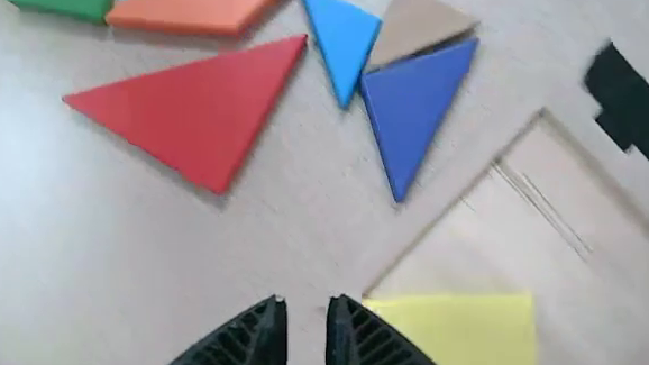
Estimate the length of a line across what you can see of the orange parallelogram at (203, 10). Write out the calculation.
Real size ≈ 5.9 cm
Opposite edges: (111, 10), (266, 10)
Size in pixels = 266 − 111 = 155 px
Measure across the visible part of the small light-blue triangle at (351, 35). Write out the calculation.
Real size ≈ 2.5 cm
Opposite edges: (318, 47), (380, 25)
Size in pixels = √((380 − 318)² + (47 − 25)²) = 66 px
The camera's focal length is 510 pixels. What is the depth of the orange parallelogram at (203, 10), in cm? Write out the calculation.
Depth = focal length × real size / size in pixels = 510 × 5.9 / 155 = 19.4 cm
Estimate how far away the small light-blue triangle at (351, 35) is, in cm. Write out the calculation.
Depth = focal length × real size / size in pixels = 510 × 2.5 / 66 = 19.3 cm
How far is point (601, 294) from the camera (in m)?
0.208
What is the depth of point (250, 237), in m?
0.205
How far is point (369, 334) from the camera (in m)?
0.120
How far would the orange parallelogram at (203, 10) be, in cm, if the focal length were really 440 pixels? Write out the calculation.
Depth = focal length × real size / size in pixels = 440 × 5.9 / 155 = 16.7 cm
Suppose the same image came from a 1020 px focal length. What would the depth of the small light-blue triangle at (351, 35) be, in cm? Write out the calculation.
Depth = focal length × real size / size in pixels = 1020 × 2.5 / 66 = 38.6 cm
